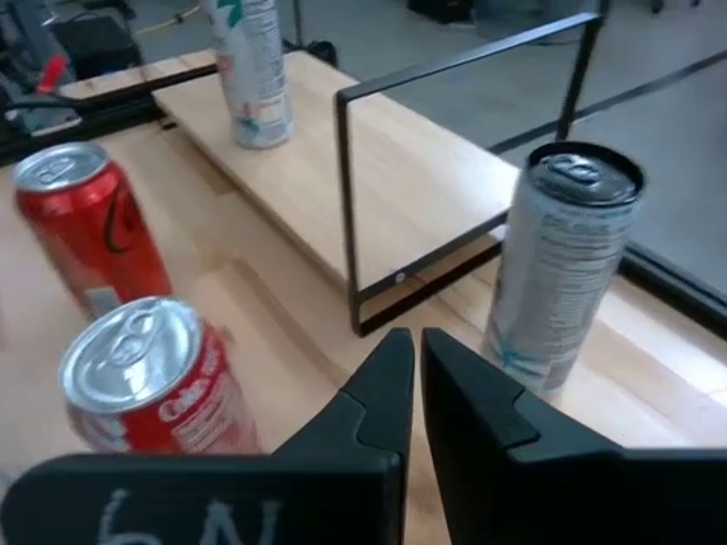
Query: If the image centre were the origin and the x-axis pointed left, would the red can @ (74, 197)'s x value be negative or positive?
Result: positive
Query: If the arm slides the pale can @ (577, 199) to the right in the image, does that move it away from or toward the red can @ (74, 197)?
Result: away from
